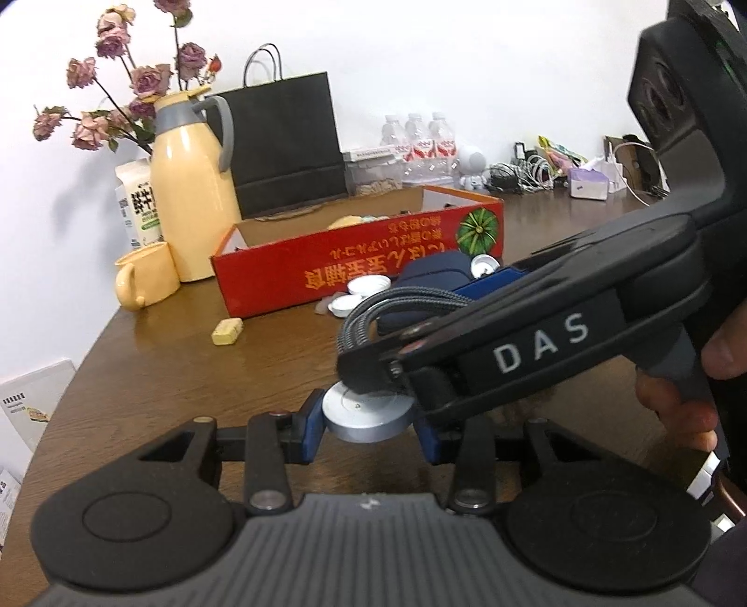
### In a largest-first ranking, would it be wrong to place the white round disc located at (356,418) behind the yellow jug?
no

### Turn the image a quarter turn anticlockwise: which of the yellow mug or the white round disc is then nearer the left-hand edge?
the yellow mug

### If you tore the picture into two strips with a vertical tear separating the white round disc from the yellow mug, which strip would the white round disc be on, the right or left strip?
right

### Which sideways nudge to the yellow mug is the risky one with the white round disc nearby, left or right from the camera's view?
right

### To make 'the yellow jug is ___ the camera than the white round disc' true, which would you put in the blank, farther from or closer to?
farther from

